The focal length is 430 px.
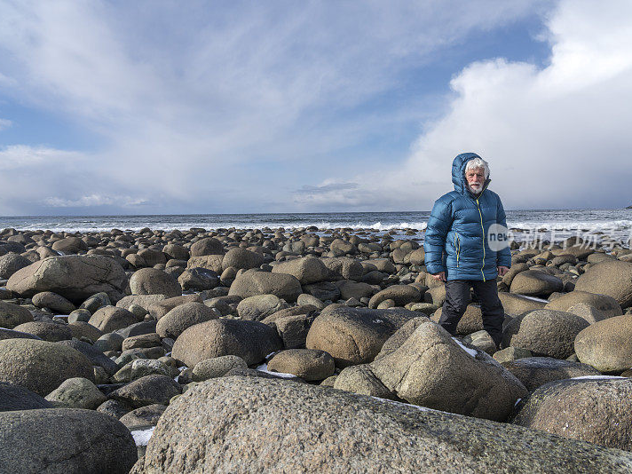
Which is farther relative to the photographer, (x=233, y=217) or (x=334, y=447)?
(x=233, y=217)

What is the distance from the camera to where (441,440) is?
1.48m

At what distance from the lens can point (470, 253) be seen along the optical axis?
4.02 m

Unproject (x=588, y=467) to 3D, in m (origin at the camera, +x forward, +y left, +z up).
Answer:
(1.43, -0.91, -0.77)

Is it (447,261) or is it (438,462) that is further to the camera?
(447,261)

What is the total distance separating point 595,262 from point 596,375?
9410mm

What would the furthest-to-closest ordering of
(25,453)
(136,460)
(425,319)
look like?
(425,319) > (136,460) > (25,453)

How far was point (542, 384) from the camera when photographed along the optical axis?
279cm

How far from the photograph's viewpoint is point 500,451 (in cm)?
146

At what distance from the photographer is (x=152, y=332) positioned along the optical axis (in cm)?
524

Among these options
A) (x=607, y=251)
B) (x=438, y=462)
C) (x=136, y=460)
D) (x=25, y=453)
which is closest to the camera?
(x=438, y=462)

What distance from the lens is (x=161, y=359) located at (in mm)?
4204

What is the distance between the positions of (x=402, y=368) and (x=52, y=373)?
8.54 ft

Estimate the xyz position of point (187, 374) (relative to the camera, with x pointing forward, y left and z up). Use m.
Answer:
(3.85, 1.12, -1.20)

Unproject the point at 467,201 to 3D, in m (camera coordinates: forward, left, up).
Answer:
(4.02, -1.42, 0.34)

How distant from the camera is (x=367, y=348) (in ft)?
12.8

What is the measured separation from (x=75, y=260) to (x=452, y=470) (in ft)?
24.1

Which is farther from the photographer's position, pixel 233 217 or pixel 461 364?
pixel 233 217

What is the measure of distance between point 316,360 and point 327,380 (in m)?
0.24

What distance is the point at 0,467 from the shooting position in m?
1.72

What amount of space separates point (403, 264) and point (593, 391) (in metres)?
9.69

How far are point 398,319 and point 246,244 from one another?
1230 cm

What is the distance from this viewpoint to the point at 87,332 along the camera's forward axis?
5.10 meters
